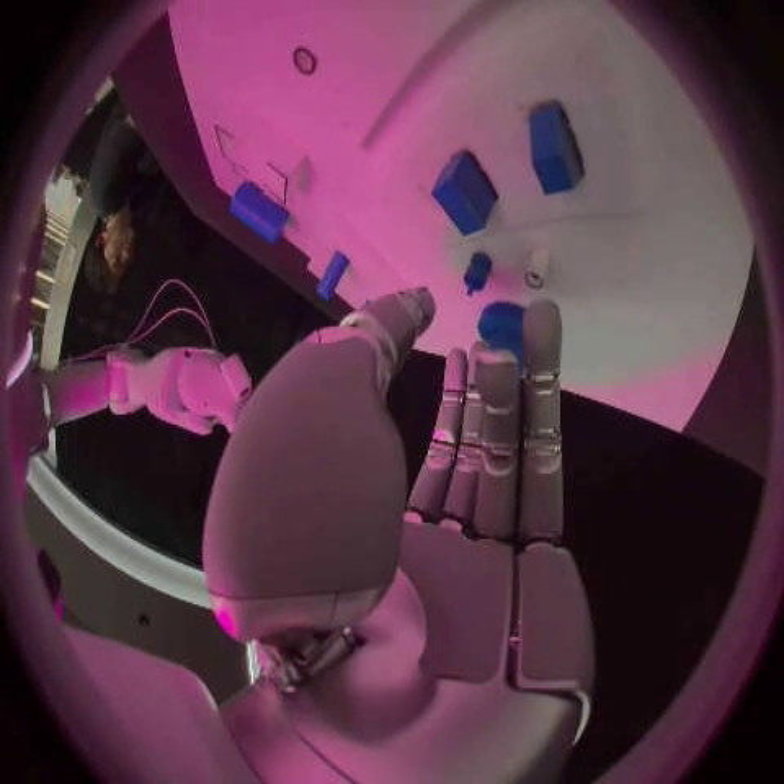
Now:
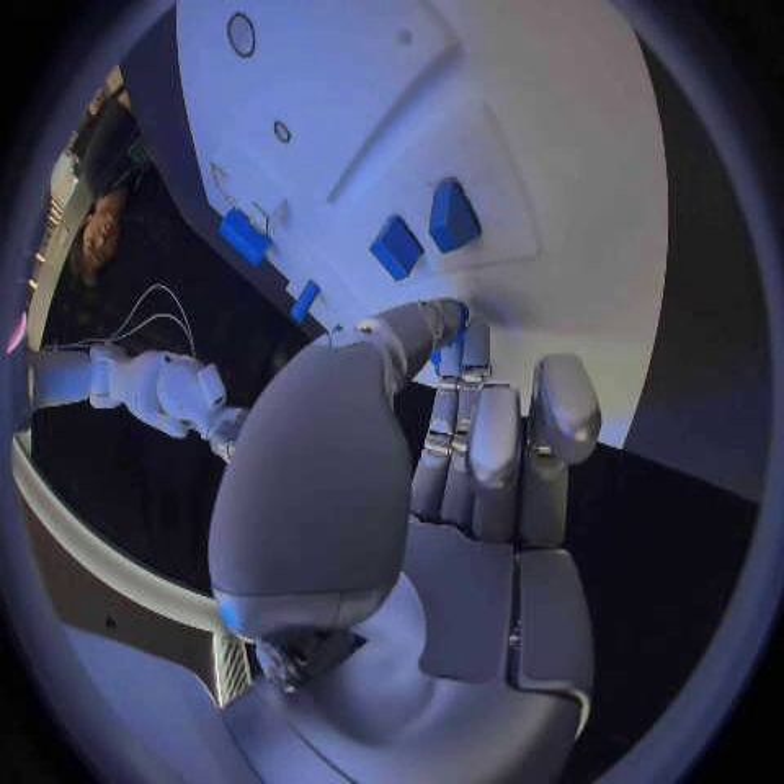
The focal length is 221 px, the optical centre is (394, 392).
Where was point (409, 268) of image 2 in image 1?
[485, 217]
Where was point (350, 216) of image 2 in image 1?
[394, 161]
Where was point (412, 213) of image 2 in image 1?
[489, 146]
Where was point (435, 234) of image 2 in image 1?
[539, 168]
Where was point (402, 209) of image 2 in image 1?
[475, 142]
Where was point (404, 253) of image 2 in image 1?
[478, 198]
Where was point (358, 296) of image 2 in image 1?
[396, 264]
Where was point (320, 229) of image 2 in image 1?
[352, 186]
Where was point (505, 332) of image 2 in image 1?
[582, 301]
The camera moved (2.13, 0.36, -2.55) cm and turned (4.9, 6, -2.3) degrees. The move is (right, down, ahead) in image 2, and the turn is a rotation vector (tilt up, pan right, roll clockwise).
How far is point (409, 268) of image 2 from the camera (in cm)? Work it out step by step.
Same point in image 1: (485, 217)
Lens distortion: too large to triangulate
Depth ≈ 10.3 cm
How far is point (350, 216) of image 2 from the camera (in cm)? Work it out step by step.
Same point in image 1: (394, 161)
Lens distortion: too large to triangulate
Depth ≈ 11.9 cm
